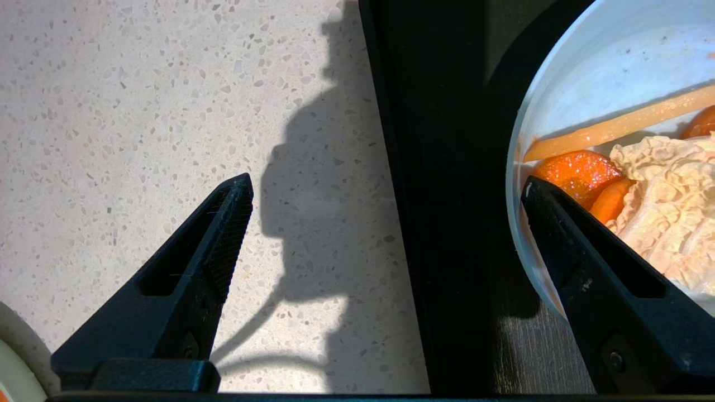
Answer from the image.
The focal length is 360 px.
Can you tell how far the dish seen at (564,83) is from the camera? Looking through the camera, the dish seen at (564,83) is about 0.127 m away.
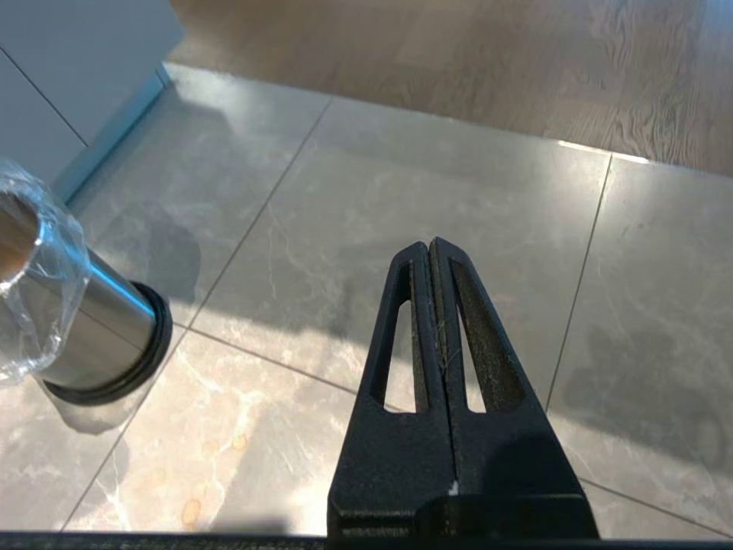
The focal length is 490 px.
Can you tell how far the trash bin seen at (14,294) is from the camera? Looking through the camera, the trash bin seen at (14,294) is about 0.581 m away.
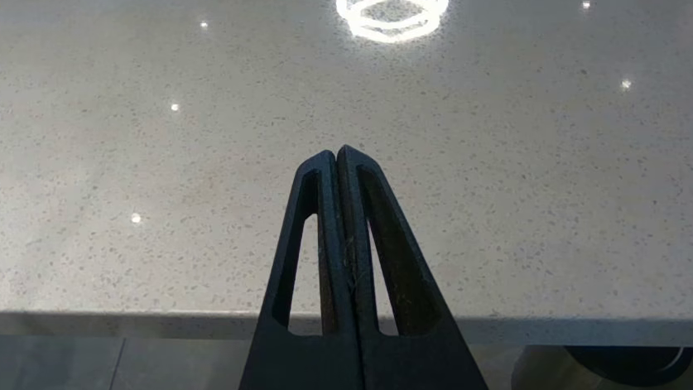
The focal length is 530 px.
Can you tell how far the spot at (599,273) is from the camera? Looking through the camera, the spot at (599,273) is about 0.343 m away.
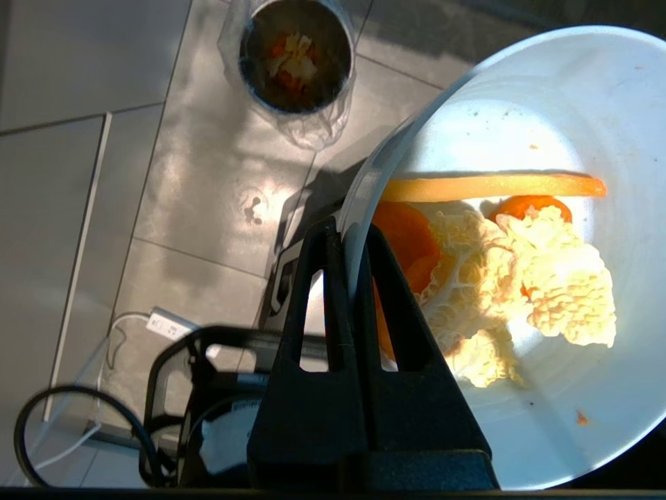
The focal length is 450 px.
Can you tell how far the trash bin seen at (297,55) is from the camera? Looking through the camera, the trash bin seen at (297,55) is about 0.976 m away.
